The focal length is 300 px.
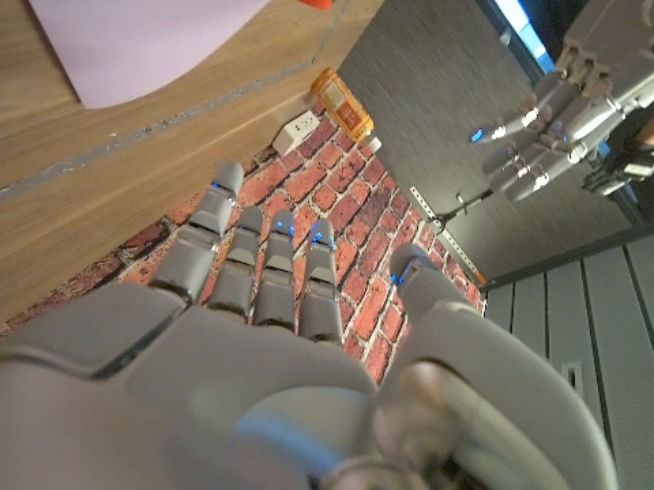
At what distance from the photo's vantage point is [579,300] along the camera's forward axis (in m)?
1.798

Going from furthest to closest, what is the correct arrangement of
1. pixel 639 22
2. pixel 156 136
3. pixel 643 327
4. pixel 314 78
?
pixel 643 327
pixel 314 78
pixel 156 136
pixel 639 22

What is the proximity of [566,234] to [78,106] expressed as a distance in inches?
99.71

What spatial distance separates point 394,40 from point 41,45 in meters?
1.989

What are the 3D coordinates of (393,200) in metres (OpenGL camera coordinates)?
(0.230, 0.142, -1.089)

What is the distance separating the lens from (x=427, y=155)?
2127mm

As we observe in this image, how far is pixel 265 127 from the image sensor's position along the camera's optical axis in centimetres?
68.1

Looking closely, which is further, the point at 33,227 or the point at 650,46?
the point at 33,227

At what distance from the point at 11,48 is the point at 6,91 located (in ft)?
0.097

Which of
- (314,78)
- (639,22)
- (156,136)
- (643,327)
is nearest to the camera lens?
(639,22)

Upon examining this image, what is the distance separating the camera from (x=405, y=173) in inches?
88.50

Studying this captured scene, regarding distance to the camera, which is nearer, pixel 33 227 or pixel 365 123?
pixel 33 227

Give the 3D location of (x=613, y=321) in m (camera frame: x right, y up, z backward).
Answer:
(1.423, -0.357, -1.561)

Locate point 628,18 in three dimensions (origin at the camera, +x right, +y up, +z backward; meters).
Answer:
(0.226, 0.157, -0.244)

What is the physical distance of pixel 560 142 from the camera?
0.909 ft

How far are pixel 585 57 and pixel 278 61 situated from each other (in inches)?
14.91

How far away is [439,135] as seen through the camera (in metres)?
2.029

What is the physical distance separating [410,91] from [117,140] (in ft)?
6.386

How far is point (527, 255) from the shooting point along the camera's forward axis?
7.339ft

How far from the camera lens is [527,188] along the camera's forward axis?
30.7cm

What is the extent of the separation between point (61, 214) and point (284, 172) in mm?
570

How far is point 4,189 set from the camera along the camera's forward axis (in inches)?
9.57
